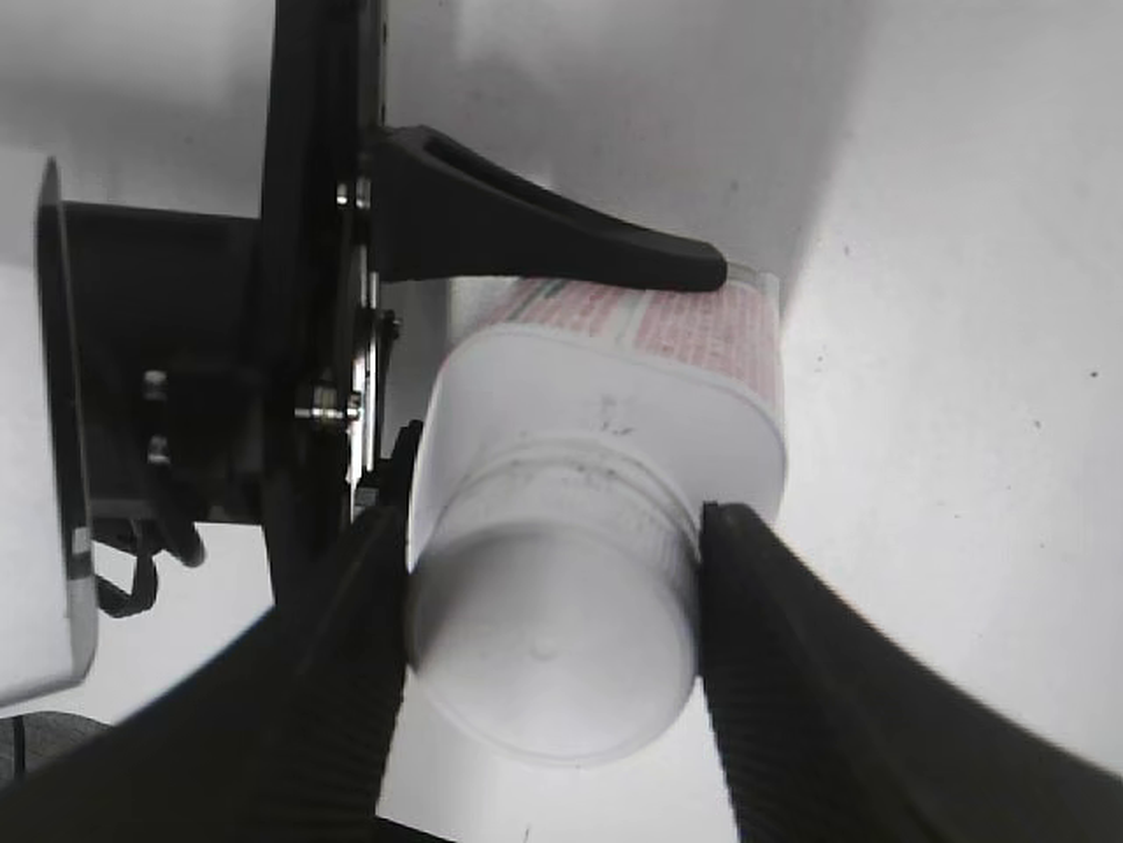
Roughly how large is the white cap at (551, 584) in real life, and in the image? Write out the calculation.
Actual size ~ 4.1 cm
Endpoints: (551, 445), (551, 763)
Size in pixels = 763 - 445 = 318 px
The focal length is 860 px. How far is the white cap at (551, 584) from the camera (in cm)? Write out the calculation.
Distance = focal length * actual size / size in pixels = 860 * 4.1 / 318 = 11.1 cm
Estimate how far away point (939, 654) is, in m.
0.238
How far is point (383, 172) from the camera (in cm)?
14.6
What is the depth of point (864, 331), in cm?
20.2
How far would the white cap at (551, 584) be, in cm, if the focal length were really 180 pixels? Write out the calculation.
Distance = focal length * actual size / size in pixels = 180 * 4.1 / 318 = 2.3 cm
